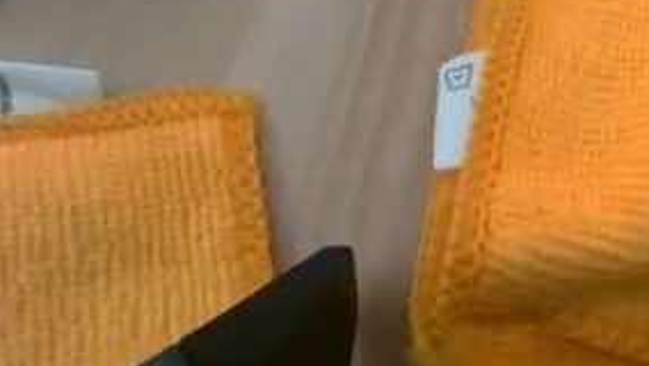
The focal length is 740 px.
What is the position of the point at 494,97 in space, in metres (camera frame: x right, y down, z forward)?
(0.026, -0.013, 0.111)

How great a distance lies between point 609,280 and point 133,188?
0.235ft

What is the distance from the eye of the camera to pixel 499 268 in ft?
0.339

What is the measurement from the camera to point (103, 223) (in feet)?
0.386

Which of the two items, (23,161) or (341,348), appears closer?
(341,348)

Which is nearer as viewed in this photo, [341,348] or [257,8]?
[341,348]

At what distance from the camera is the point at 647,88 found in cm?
10.8

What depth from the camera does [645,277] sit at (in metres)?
0.102

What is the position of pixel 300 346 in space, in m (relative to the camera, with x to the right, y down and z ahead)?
(-0.002, 0.017, 0.081)

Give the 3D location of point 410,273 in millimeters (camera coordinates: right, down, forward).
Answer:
(13, 14, 113)

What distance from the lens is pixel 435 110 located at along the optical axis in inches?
4.64

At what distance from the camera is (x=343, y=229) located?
0.385ft

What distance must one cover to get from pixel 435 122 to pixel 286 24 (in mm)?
31

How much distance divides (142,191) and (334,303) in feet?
0.131

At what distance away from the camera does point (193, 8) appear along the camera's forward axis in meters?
0.132

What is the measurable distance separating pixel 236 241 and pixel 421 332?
0.031 metres

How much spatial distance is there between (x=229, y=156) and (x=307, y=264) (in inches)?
1.01

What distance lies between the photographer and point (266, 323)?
0.082m

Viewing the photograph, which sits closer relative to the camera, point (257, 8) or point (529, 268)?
point (529, 268)

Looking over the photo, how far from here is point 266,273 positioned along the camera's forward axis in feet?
0.374

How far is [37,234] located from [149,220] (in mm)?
15
